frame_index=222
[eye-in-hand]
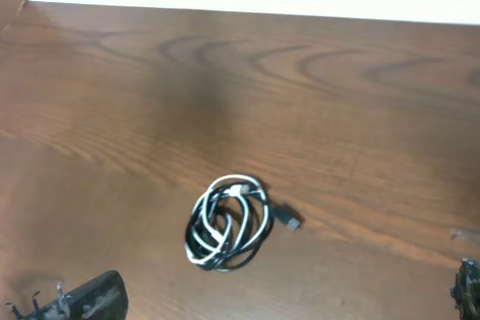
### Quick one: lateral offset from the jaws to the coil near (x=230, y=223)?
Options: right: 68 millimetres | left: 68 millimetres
left: 68 millimetres

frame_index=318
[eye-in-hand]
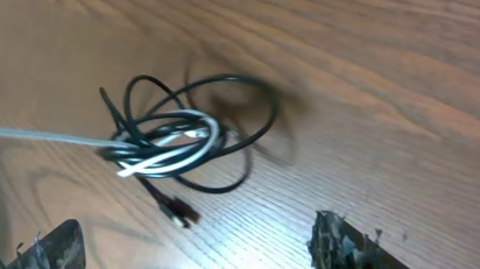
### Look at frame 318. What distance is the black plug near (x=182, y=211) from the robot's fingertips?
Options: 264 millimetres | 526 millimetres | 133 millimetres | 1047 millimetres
264 millimetres

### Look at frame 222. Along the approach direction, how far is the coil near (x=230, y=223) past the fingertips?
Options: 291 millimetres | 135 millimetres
291 millimetres

